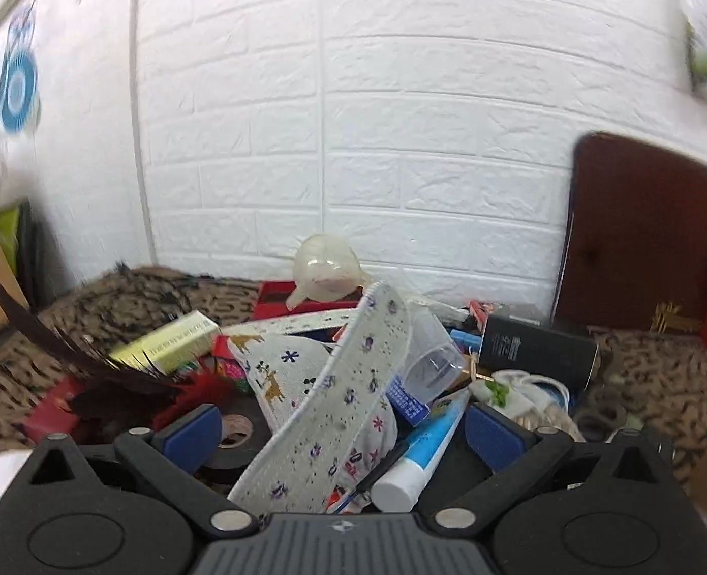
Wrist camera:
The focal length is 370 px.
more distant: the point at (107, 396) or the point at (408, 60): The point at (408, 60)
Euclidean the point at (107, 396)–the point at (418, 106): 430 millimeters
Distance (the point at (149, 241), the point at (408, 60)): 497 millimeters
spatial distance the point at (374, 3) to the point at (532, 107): 226 millimeters
